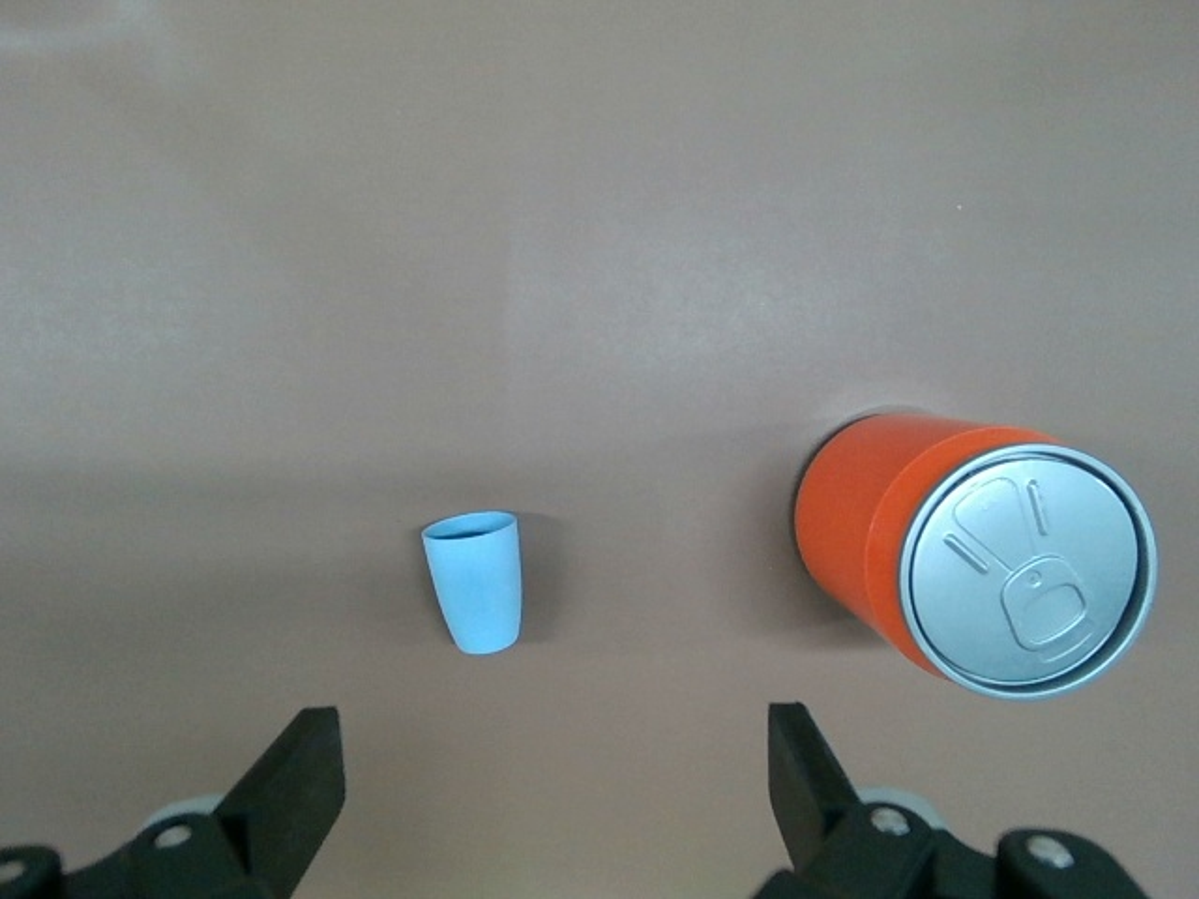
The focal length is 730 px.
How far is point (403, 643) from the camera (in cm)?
66.3
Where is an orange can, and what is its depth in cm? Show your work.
Position in the image: (984, 544)
Opposite edges: (916, 662), (1032, 431)
Span in the image = √((1032 − 916)² + (662 − 431)²) = 258 px
Actual span ≈ 16.9 cm
Distance from the camera = focal length × actual span ÷ span in the image = 730 × 16.9 ÷ 258 = 47.8 cm
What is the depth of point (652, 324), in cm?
63.3
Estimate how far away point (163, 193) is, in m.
0.608
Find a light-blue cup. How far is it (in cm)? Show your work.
Position in the image: (473, 551)
Opposite edges: (466, 514), (496, 651)
Span in the image = √((496 − 466)² + (651 − 514)²) = 140 px
Actual span ≈ 12.2 cm
Distance from the camera = focal length × actual span ÷ span in the image = 730 × 12.2 ÷ 140 = 63.6 cm
